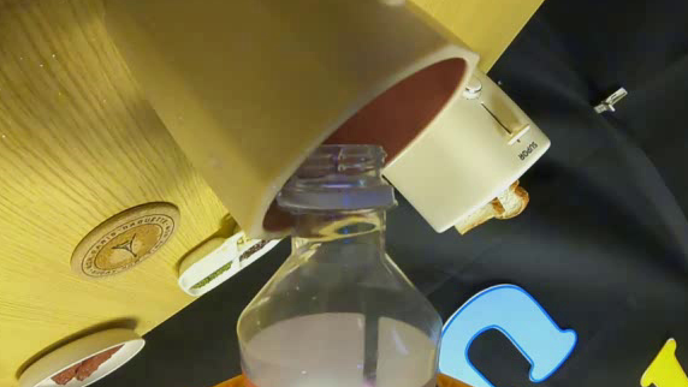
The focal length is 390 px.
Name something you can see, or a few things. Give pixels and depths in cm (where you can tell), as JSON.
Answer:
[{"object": "small round white dish", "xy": [81, 364]}, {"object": "round wooden coaster", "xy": [125, 239], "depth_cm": 22.6}, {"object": "bottle", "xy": [339, 364], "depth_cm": 8.8}, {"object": "cup", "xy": [278, 58], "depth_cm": 7.0}]

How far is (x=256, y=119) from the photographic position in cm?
7.1

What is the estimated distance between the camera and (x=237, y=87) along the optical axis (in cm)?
7.3

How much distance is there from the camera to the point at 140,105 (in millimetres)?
164

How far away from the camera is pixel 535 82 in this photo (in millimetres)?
988

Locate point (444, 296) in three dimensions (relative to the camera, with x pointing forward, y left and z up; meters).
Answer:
(0.740, -0.199, -0.233)

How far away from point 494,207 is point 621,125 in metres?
0.811

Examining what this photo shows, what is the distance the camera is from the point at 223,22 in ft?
0.249

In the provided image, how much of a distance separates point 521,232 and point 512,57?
58.4 cm

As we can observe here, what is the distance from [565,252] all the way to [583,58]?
626mm

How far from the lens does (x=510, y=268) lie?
2.571ft

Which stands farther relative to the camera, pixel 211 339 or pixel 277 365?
pixel 211 339

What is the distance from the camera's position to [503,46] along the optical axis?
0.580 metres

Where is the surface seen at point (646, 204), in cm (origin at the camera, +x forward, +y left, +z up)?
(92.5, -90.2, -2.6)

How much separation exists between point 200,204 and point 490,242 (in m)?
0.673

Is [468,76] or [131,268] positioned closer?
[468,76]

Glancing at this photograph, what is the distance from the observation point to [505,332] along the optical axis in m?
0.729
